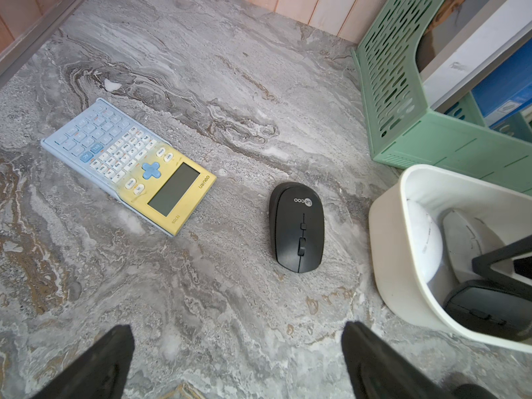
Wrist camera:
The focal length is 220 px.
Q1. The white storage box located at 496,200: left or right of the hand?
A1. right

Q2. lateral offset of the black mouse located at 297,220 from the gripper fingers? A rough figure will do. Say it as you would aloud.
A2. right: six centimetres

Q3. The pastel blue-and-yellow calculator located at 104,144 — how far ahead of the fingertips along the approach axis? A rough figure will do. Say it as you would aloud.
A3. seventeen centimetres

